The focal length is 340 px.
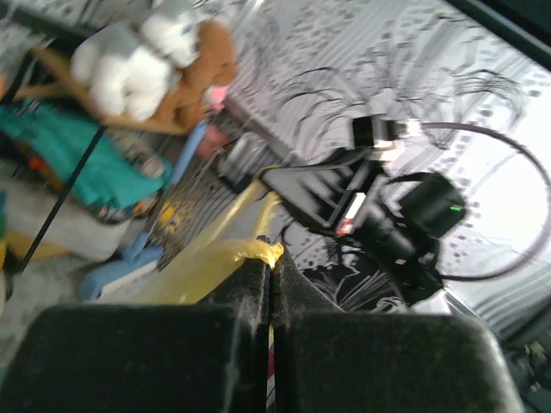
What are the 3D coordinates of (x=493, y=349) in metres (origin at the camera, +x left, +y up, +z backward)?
(-0.022, -0.014, -0.033)

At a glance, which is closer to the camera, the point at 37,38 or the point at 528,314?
the point at 37,38

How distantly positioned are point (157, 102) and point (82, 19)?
0.708 feet

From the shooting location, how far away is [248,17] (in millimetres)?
918

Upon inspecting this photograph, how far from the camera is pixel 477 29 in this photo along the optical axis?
2.401ft

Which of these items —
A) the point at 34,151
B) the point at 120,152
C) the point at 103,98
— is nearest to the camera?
the point at 103,98

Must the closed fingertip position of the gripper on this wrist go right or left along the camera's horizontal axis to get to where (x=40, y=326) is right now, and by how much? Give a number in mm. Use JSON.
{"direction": "left", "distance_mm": 22}

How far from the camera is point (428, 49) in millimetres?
771

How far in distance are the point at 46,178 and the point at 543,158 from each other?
0.980m

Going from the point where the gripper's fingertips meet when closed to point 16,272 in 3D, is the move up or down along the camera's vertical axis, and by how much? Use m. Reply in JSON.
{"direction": "down", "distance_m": 0.101}

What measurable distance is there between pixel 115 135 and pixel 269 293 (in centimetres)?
70.4

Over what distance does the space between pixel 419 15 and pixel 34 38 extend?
0.795 meters

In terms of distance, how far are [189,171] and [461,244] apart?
0.682 m

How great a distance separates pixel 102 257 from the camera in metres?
0.752

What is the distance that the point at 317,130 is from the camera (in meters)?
0.887

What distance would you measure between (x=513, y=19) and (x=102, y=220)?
0.977 meters

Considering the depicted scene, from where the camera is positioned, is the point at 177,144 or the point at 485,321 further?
the point at 177,144

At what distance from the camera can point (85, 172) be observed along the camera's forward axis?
586mm

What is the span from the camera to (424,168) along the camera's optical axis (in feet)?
2.610

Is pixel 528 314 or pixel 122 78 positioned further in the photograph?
pixel 528 314

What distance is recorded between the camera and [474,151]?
752 mm

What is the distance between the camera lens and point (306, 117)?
89.6 centimetres

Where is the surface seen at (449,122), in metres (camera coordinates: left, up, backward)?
(-0.403, 0.206, -0.766)

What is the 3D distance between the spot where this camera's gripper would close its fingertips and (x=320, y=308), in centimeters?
7.3

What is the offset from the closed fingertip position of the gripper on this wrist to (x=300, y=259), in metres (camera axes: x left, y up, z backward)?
(-0.074, -0.118, -0.792)

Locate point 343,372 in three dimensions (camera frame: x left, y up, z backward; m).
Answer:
(-0.006, -0.015, -0.031)

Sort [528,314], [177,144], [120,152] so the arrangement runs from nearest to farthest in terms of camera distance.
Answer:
1. [120,152]
2. [528,314]
3. [177,144]
